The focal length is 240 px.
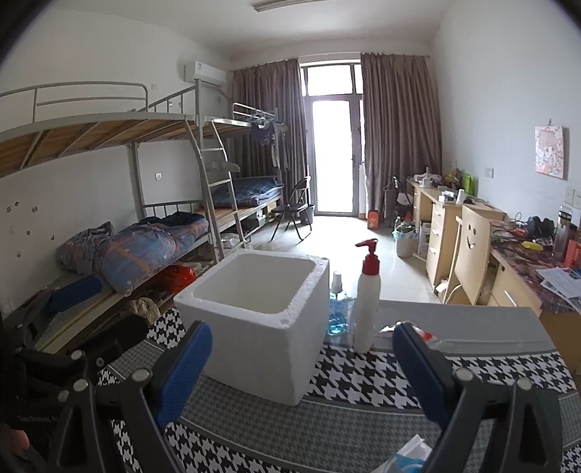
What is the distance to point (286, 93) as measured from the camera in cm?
348.2

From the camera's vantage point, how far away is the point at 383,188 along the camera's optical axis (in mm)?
3455

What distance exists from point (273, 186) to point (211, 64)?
93.75 inches

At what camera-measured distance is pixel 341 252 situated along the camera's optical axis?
268.7cm

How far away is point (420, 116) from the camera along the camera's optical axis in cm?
299.6

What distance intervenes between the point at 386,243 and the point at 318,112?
2377 mm

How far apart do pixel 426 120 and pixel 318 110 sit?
172.4 centimetres

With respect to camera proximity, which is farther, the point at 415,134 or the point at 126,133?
the point at 415,134

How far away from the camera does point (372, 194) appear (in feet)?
11.654

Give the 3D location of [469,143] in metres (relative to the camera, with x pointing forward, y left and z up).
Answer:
(1.960, -1.905, 1.064)

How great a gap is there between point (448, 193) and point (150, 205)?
2.849m

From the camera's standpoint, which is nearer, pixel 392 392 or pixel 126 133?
pixel 392 392

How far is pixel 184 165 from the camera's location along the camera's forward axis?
9.957ft

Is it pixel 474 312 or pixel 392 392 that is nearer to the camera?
pixel 392 392

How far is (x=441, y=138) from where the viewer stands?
2.955 m

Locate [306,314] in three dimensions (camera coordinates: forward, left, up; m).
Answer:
(0.282, -0.019, -0.094)

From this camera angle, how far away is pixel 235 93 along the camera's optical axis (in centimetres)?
372.8

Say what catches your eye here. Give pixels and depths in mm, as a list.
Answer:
- desk (479, 316): 409 mm
- houndstooth cloth (364, 383): 315 mm
- white pump bottle (367, 300): 350 mm
- blue spray bottle (338, 308): 418 mm
